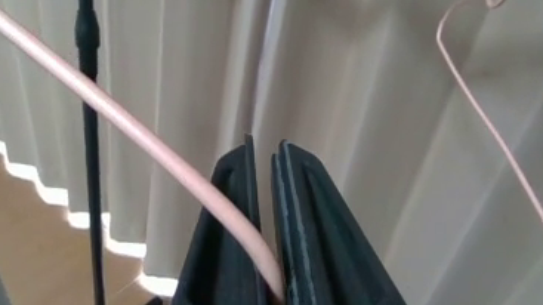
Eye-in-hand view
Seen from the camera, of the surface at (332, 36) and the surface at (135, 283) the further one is the surface at (135, 283).
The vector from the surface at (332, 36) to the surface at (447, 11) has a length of 15.9 centimeters.
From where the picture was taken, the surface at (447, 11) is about 60.2 centimeters away.
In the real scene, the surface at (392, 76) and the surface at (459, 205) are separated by 20.2 centimeters, point to point.
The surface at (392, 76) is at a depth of 67.9 centimeters.
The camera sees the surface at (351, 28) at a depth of 67.9 centimeters.
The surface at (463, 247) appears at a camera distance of 69.7 centimeters.
